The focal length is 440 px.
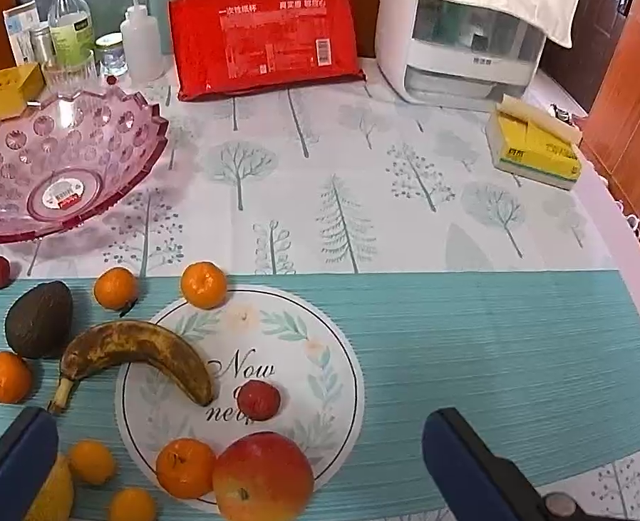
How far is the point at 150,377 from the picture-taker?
33.2 centimetres

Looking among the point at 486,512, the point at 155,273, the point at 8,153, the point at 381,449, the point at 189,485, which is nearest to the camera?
the point at 486,512

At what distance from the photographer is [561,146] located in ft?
1.825

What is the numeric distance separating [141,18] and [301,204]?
41.1 cm

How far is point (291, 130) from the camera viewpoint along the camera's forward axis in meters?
0.575

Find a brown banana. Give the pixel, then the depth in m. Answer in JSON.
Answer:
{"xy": [136, 352], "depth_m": 0.321}

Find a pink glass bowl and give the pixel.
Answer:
(58,163)

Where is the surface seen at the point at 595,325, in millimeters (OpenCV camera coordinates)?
(325, 69, 431)

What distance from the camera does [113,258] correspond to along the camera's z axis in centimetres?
40.4

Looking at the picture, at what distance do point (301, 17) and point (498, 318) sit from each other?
48.7 cm

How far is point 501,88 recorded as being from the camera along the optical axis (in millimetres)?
646

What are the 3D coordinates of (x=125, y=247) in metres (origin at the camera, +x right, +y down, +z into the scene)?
(-0.198, -0.015, 0.415)

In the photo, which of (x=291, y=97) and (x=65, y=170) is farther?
(x=291, y=97)

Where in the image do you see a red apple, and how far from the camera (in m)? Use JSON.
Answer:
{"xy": [262, 481], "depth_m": 0.244}

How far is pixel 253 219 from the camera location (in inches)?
18.12

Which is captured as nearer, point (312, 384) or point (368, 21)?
point (312, 384)

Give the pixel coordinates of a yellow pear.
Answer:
(50, 495)

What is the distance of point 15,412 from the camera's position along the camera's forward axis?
287 mm

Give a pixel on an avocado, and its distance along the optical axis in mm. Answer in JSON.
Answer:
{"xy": [40, 318], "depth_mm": 298}

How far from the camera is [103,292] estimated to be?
345mm

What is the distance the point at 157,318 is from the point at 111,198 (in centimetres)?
11.9

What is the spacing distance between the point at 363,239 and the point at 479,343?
162 millimetres
